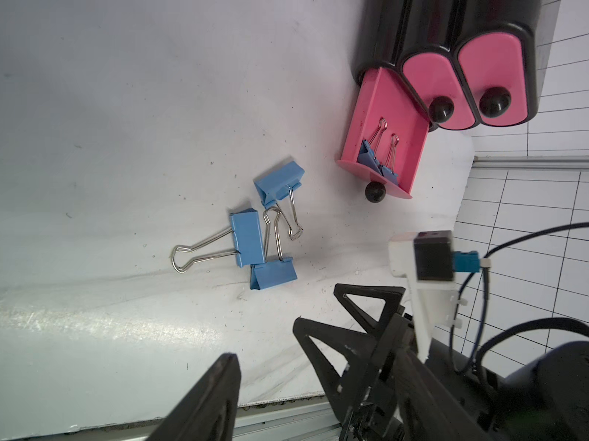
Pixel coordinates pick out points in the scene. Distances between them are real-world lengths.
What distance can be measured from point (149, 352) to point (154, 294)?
0.047 meters

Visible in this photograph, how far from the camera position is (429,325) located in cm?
18.1

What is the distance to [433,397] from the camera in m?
0.066

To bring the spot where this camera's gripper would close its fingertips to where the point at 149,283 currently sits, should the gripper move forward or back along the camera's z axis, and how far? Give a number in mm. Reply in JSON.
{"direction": "forward", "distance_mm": 108}

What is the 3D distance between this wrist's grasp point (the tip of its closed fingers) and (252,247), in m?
0.160

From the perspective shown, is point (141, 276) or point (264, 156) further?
point (264, 156)

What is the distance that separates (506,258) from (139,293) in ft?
3.025

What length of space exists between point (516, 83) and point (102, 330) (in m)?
0.443

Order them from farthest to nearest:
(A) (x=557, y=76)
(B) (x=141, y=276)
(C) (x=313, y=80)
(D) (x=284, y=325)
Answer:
(A) (x=557, y=76)
(D) (x=284, y=325)
(C) (x=313, y=80)
(B) (x=141, y=276)

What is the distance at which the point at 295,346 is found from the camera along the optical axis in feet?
1.111

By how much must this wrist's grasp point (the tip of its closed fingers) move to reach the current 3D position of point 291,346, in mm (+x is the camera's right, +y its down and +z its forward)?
(-9, 107, 238)

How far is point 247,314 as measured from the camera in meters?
0.275

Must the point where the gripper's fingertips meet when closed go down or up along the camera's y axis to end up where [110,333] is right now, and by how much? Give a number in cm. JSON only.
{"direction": "down", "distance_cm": 2.8}

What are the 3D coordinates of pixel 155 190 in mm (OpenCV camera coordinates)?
(-105, -22, 195)

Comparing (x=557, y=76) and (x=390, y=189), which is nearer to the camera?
(x=390, y=189)

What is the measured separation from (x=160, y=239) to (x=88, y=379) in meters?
0.103

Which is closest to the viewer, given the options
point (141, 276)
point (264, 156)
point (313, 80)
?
point (141, 276)

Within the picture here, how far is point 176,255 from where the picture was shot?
21.4 centimetres

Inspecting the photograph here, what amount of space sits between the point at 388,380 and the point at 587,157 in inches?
36.21

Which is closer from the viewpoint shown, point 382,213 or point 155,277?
point 155,277

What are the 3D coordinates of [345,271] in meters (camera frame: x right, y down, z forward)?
(0.084, 0.076, 0.394)

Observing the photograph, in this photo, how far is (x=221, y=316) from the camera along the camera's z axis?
9.96 inches

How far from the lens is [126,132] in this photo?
0.583 feet

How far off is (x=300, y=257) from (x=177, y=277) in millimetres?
147

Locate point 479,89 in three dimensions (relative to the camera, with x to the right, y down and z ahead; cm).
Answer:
(22.0, -14.6, 28.3)

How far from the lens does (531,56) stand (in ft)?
0.733

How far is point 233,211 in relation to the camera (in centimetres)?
24.3
